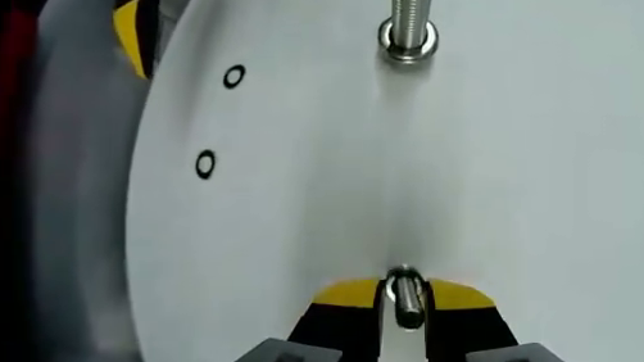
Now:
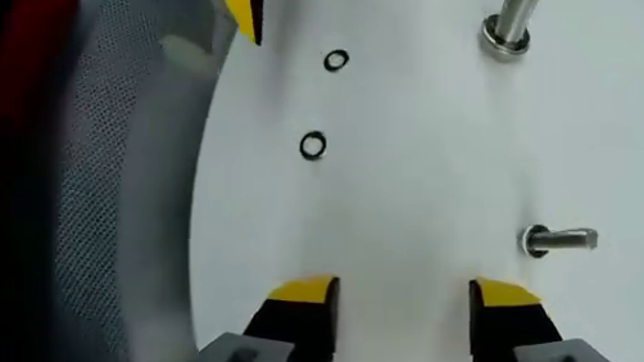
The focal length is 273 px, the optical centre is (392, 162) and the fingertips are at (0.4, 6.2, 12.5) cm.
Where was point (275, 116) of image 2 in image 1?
[182, 135]
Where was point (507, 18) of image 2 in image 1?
[402, 21]
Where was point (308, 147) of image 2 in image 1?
[201, 167]
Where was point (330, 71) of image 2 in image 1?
[228, 87]
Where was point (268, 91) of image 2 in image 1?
[180, 110]
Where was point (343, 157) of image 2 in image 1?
[234, 175]
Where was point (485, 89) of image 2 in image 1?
[382, 100]
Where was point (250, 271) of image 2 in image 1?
[165, 277]
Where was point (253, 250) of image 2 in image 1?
[166, 260]
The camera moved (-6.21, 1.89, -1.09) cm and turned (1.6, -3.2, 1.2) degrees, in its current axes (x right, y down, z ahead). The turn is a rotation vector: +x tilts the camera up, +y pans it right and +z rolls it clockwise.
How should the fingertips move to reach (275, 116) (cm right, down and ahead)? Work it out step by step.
Same point in image 1: (182, 135)
Lens distortion: too large to triangulate
Estimated depth: about 17.1 cm
Right of the camera: about -8.0 cm
Down from the camera: about -3.1 cm
Offset = (right, down, depth) - fingertips = (-8.0, -3.1, 17.1) - (0.4, 6.2, 12.5) = (-8.4, -9.3, 4.6) cm
Between the fingers? no
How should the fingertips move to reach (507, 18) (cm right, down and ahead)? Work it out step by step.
Same point in image 1: (402, 21)
Lens distortion: too large to triangulate
Estimated depth: about 14.4 cm
Right of the camera: about 7.2 cm
Down from the camera: about -9.1 cm
Offset = (right, down, depth) - fingertips = (7.2, -9.1, 14.4) - (0.4, 6.2, 12.5) = (6.8, -15.3, 1.9) cm
Between the fingers? no
